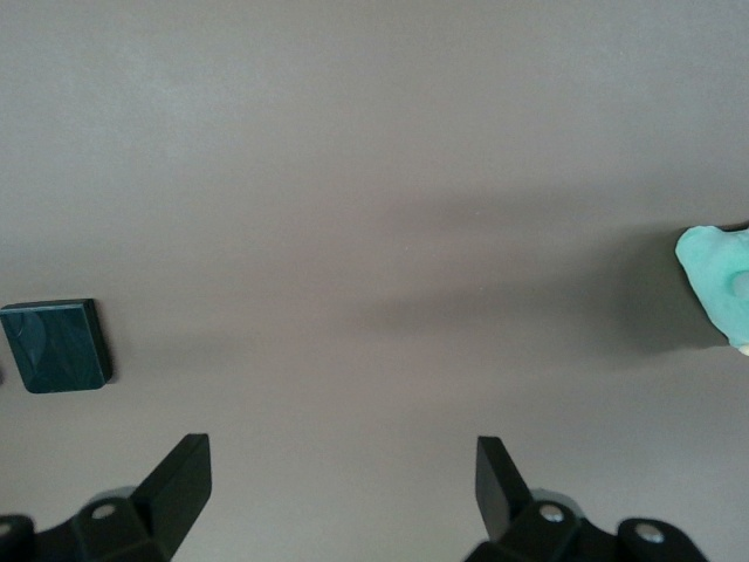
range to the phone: 0.399 m
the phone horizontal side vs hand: left
